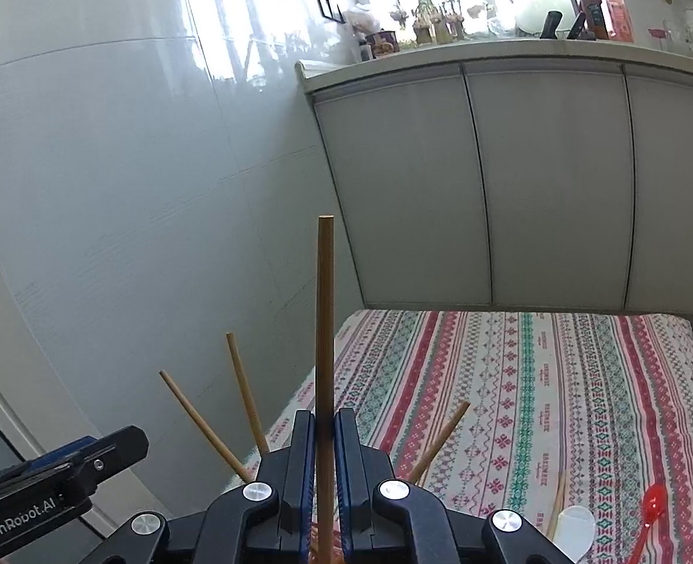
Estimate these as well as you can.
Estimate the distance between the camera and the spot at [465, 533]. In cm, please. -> 6.2
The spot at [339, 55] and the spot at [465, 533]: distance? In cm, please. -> 130.6
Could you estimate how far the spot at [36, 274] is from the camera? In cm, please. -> 32.3
